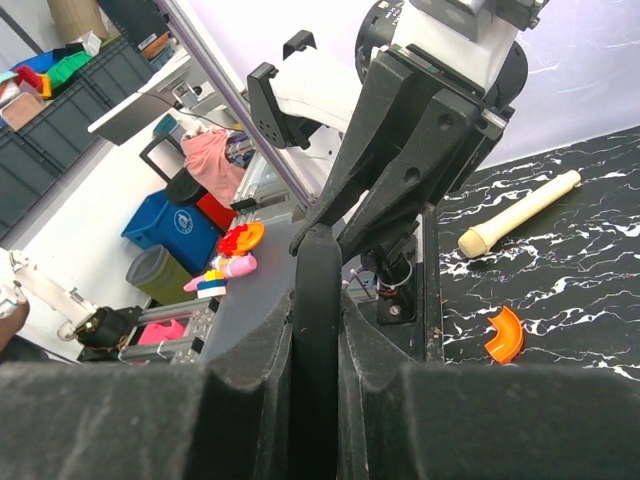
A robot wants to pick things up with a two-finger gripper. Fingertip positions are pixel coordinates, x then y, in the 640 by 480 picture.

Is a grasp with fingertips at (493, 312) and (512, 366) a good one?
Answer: Yes

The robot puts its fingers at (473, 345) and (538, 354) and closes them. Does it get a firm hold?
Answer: Yes

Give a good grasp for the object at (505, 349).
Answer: [[487, 333], [532, 335]]

